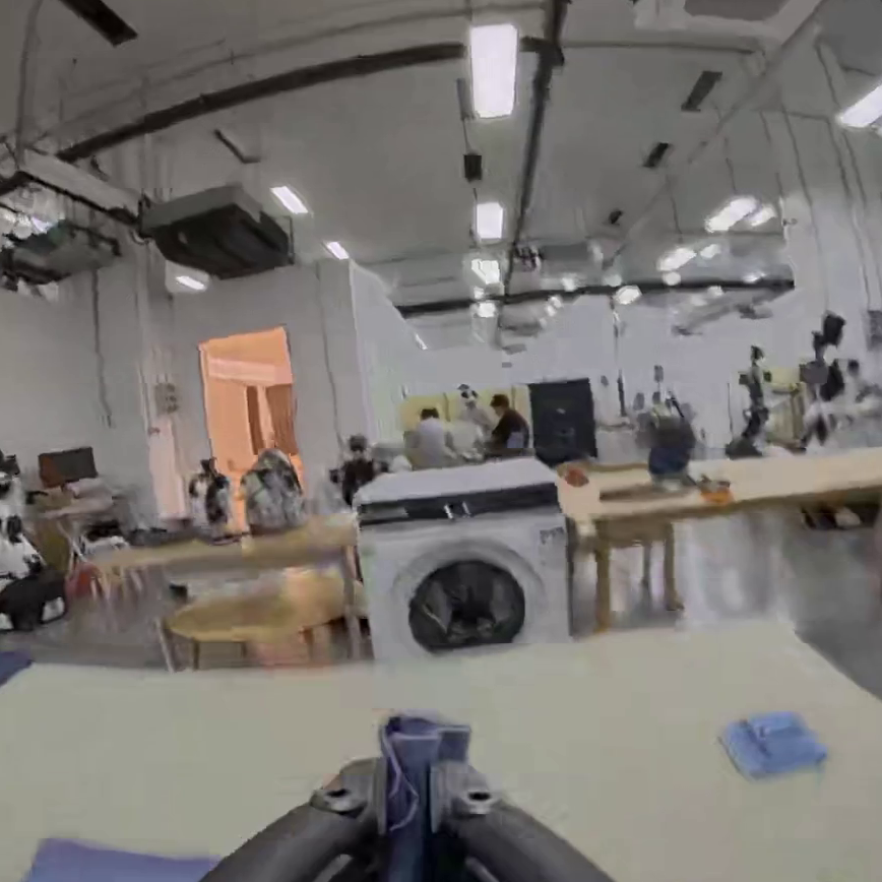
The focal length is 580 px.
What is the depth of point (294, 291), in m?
6.439
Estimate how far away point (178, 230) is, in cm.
507.5
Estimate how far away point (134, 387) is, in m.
6.042
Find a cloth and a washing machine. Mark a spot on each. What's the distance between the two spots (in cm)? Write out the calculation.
Cloth: pixel (766, 743), depth ≈ 63.1 cm
Washing machine: pixel (461, 548), depth ≈ 163.0 cm
Gap in the image plane ≈ 37.9 cm
Depth gap = 163.0 − 63.1 = 99.9 cm
Distance = √(gap in the image plane² + depth gap²) = √(37.9² + 99.9²) = 106.8 cm
